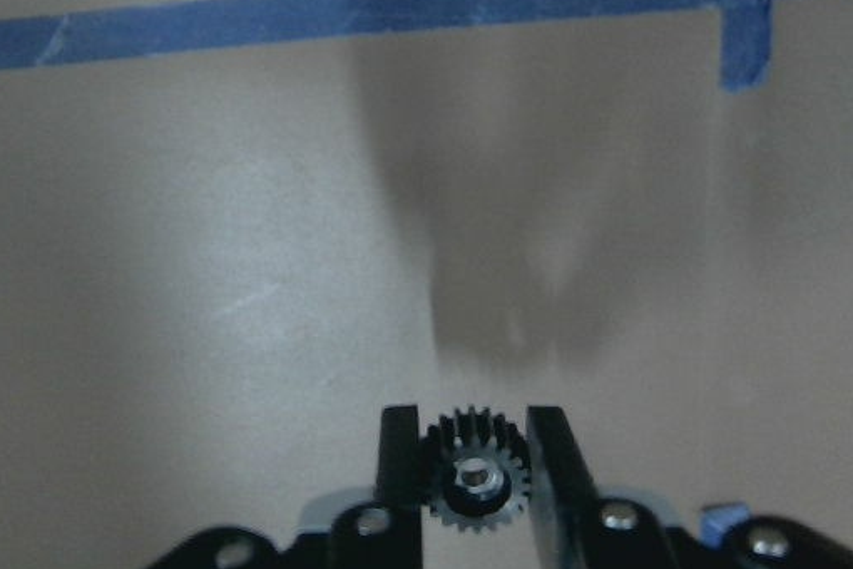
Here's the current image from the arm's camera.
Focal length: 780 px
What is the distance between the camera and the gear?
The gear has a depth from the camera of 152 mm.
